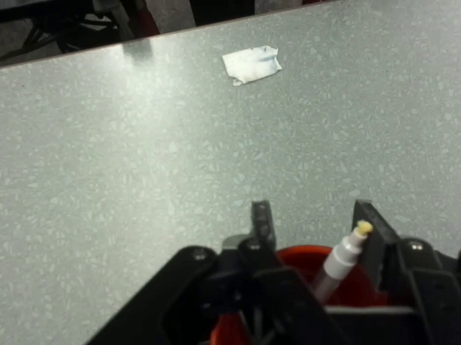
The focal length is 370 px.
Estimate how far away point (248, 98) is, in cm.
26.7
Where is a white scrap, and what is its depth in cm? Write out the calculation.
Position in the image: (251, 65)
Edge pixels: (226, 71), (276, 56)
Size in the image = √((276 − 226)² + (71 − 56)²) = 52 px
Real size ≈ 3.9 cm
Distance from the camera = focal length × real size ÷ size in the image = 370 × 3.9 ÷ 52 = 27.8 cm
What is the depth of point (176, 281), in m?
0.105
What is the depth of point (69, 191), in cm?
26.1
